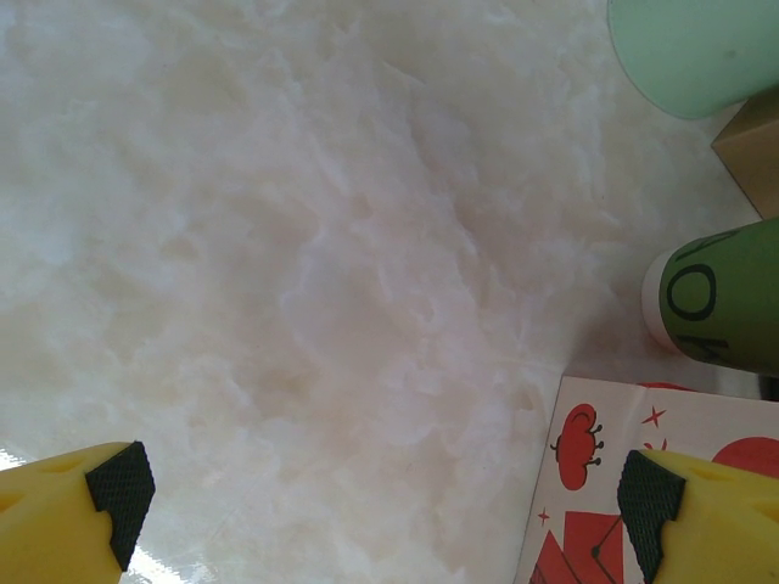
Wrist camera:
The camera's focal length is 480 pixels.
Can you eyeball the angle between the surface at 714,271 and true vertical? ~4 deg
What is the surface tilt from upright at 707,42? ~0 deg
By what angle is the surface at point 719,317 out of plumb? ~5 deg
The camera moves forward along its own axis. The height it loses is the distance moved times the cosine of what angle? ~18 deg
